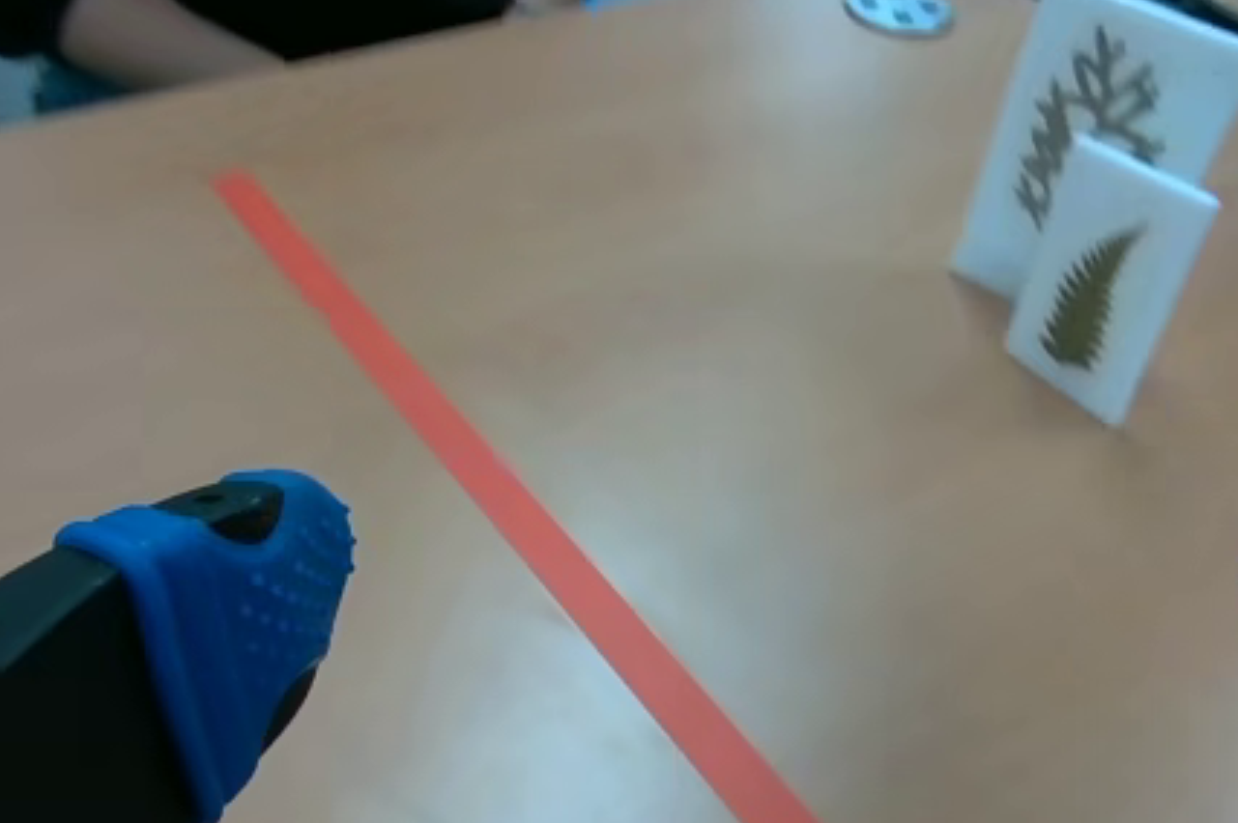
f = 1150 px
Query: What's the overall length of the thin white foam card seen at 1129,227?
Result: 10.1 cm end to end.
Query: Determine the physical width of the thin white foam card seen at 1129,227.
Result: Around 6.2 cm, I'd say.
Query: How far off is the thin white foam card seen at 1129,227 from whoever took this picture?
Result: I'd say 45.2 cm.
